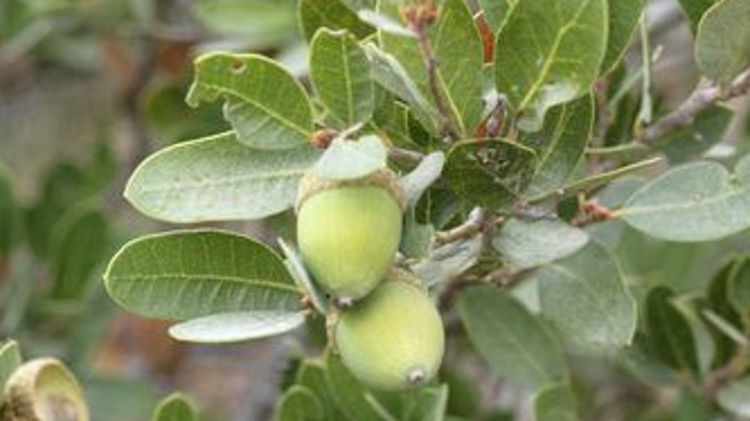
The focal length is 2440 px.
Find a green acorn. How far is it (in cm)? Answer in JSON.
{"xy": [350, 230], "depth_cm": 37.0}
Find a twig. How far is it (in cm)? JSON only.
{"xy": [438, 86], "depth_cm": 38.6}
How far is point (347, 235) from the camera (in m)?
0.370
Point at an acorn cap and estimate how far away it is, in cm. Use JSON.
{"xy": [334, 183], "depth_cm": 37.4}
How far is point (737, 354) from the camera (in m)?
0.503
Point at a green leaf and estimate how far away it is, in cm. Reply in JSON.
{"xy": [199, 275], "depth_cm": 40.2}
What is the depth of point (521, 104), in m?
0.389
